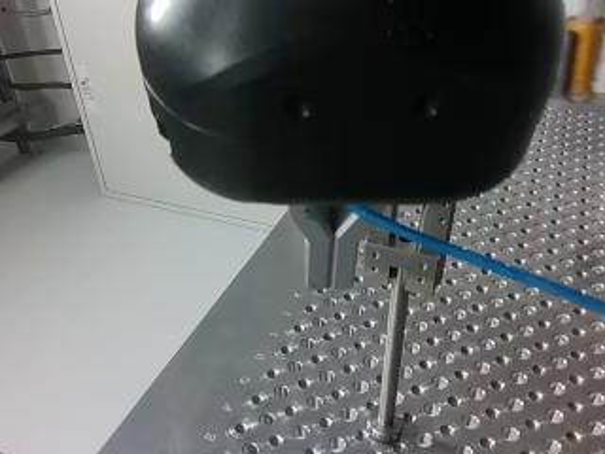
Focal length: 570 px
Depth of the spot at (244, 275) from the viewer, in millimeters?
It's about 409 mm away.

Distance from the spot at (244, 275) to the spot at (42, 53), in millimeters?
I get 1730 mm.

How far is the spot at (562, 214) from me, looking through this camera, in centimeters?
46.4 cm from the camera.

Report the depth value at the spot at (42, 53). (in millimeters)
Depth: 1832 mm.

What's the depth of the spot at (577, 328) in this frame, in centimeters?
36.1 cm from the camera.

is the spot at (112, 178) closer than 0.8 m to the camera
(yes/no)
No

